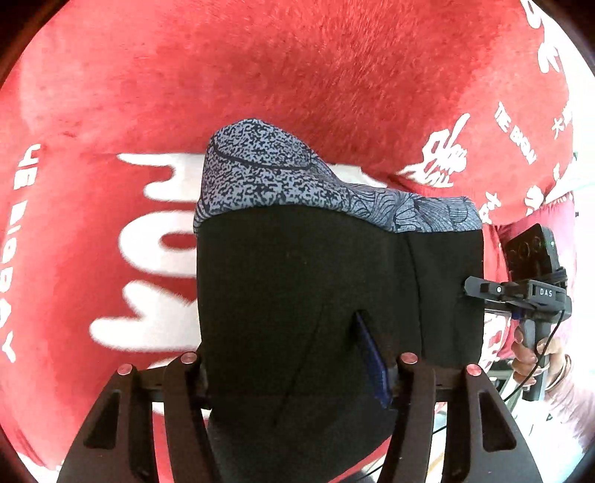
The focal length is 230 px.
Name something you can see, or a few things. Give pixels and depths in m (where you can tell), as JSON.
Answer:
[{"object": "pants", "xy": [298, 282], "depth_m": 0.093}, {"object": "pink sleeve", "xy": [575, 396]}, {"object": "red plush blanket", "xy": [298, 74], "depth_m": 0.152}]

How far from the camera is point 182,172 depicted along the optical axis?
20.8 cm

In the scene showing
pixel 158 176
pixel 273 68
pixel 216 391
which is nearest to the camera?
pixel 216 391

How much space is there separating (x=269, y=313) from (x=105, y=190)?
222 millimetres

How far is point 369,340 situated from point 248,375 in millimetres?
52

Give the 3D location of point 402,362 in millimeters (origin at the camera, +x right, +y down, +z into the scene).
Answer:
(39, 42, 74)

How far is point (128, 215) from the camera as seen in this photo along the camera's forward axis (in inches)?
6.91

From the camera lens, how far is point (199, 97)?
157 millimetres

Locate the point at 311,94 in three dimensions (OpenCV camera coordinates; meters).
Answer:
(0.011, -0.142, 0.171)

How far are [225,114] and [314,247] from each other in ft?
0.55

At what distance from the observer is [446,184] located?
36.4 cm

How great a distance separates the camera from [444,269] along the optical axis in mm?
168

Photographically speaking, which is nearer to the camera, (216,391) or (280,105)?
(216,391)

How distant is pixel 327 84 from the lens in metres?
0.17

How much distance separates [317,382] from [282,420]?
0.02 meters

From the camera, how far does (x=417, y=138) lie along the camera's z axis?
0.779ft

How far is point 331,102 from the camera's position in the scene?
0.596 feet
